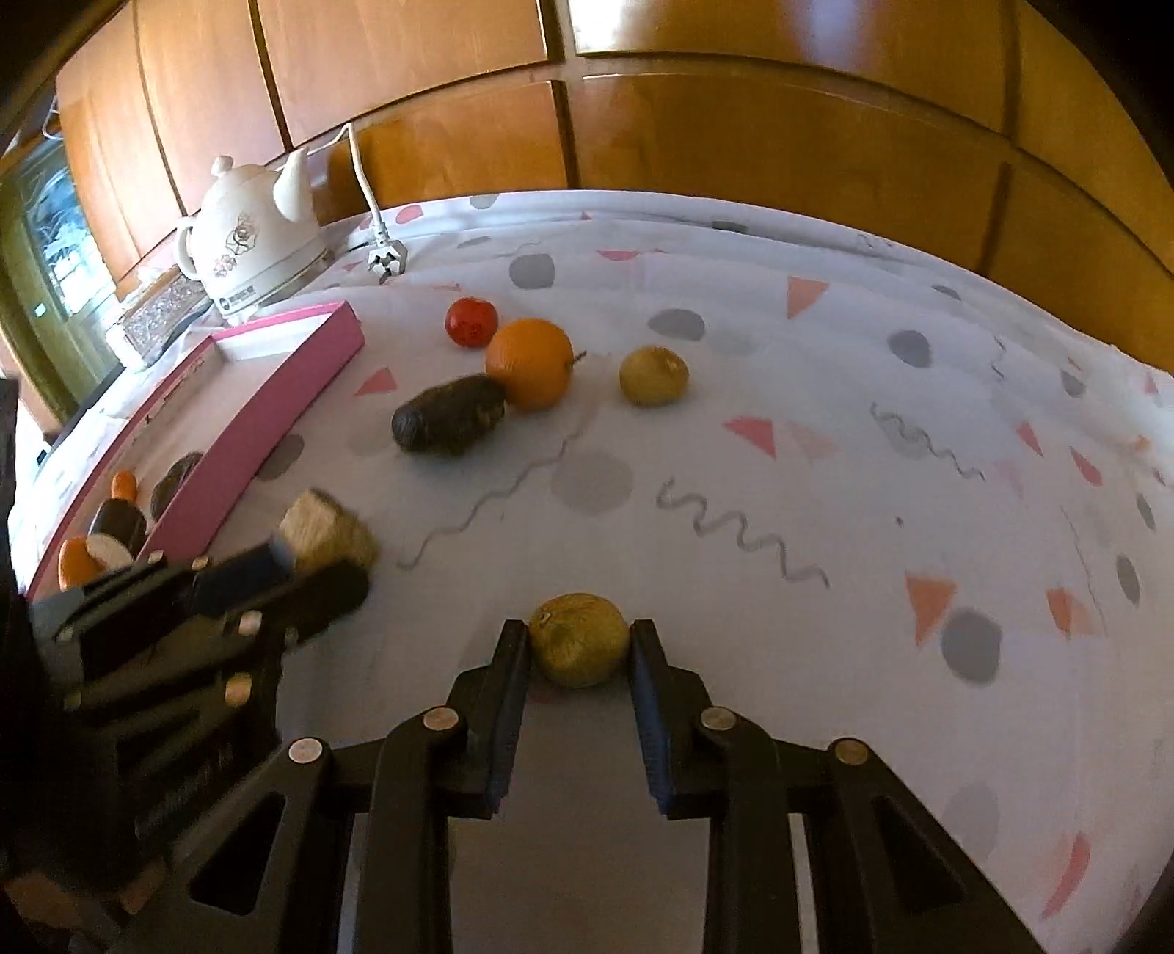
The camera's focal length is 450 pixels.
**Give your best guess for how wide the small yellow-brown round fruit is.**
2.5 centimeters

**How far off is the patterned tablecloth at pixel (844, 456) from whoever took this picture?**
16.0 centimeters

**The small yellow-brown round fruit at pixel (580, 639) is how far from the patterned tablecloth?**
13.3 centimeters

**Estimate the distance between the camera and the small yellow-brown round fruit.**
10.5 centimeters

